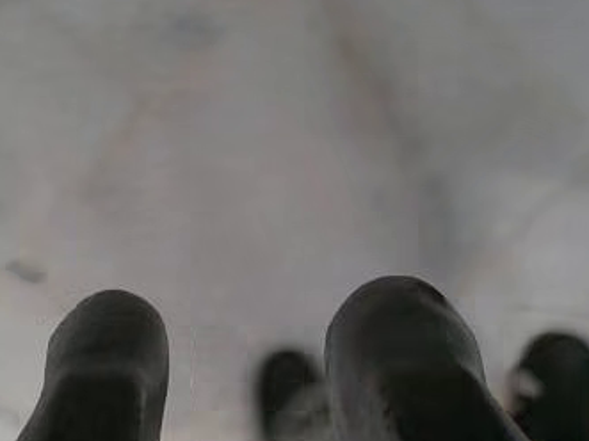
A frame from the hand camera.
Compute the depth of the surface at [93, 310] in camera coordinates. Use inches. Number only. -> 3.7
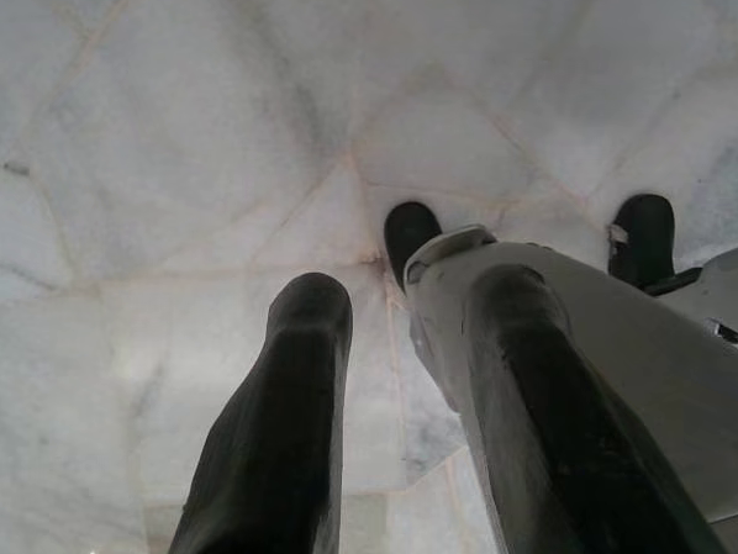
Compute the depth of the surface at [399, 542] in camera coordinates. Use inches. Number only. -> 26.0
